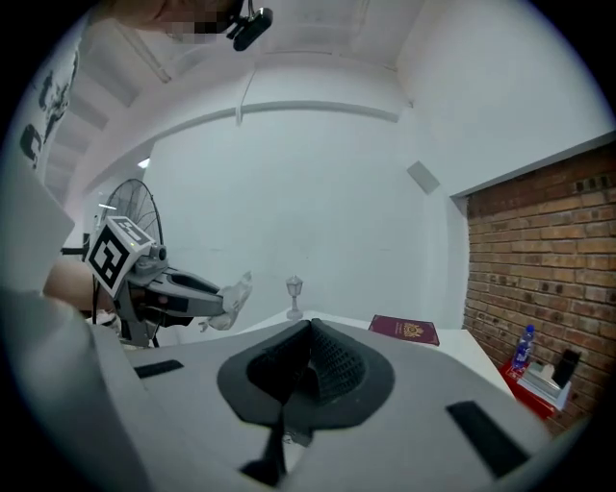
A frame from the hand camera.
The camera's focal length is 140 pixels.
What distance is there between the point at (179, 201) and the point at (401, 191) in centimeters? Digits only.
171.5

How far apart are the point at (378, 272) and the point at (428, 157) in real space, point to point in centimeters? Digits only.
95.6

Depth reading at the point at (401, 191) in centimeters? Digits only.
92.0

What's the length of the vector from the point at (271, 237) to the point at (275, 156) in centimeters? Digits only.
58.3

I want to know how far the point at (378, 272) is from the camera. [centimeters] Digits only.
90.7

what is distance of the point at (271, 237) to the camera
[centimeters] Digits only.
91.0

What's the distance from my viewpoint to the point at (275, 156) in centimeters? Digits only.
92.0

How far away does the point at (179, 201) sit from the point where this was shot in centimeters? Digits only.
91.1

